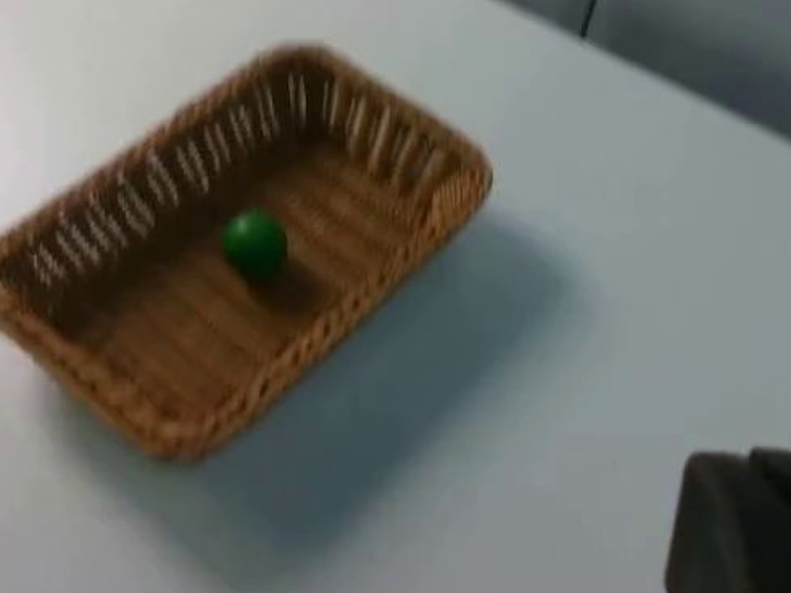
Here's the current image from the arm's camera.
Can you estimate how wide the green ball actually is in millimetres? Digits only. 45
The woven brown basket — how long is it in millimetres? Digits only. 290
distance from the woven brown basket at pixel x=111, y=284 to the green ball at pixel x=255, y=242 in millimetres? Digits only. 102
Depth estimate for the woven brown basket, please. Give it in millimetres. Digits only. 645
